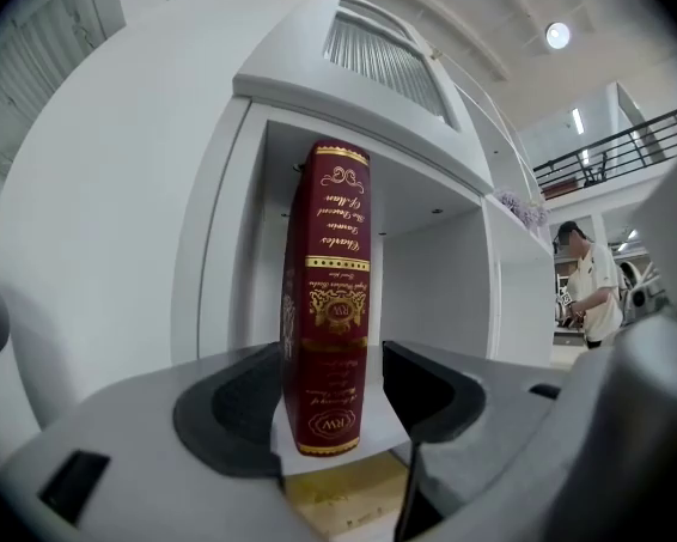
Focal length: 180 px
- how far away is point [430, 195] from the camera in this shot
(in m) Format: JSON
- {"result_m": 0.185}
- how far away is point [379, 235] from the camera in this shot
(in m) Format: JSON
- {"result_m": 0.345}
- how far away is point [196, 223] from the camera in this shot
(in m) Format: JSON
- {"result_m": 0.077}
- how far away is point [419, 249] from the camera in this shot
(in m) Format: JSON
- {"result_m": 0.284}
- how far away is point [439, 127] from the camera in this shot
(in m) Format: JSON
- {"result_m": 0.144}
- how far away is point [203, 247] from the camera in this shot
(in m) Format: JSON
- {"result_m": 0.078}
